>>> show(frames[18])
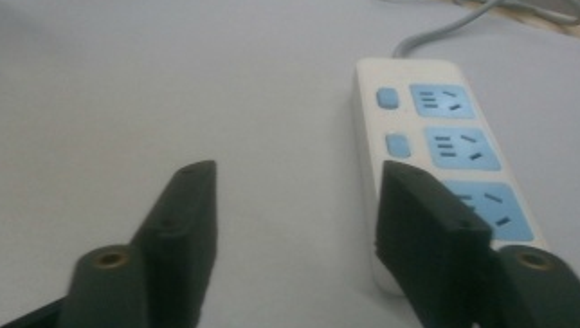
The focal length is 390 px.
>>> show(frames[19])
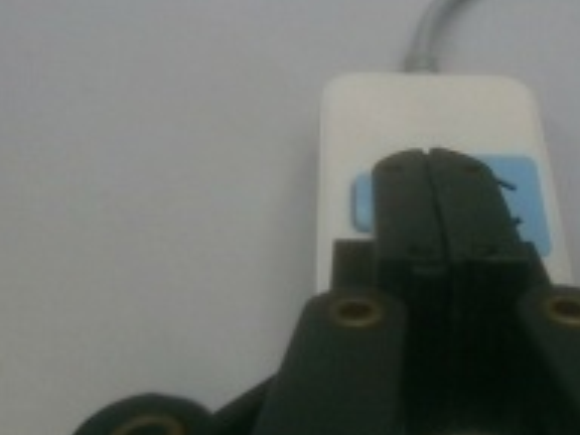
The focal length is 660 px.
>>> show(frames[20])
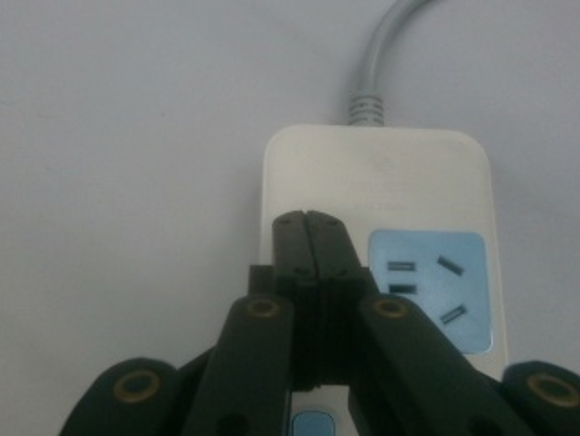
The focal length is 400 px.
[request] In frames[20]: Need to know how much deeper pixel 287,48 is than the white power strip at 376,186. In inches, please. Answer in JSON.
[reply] {"result_in": 1.6}
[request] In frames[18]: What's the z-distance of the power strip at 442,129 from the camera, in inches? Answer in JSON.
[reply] {"result_in": 8.9}
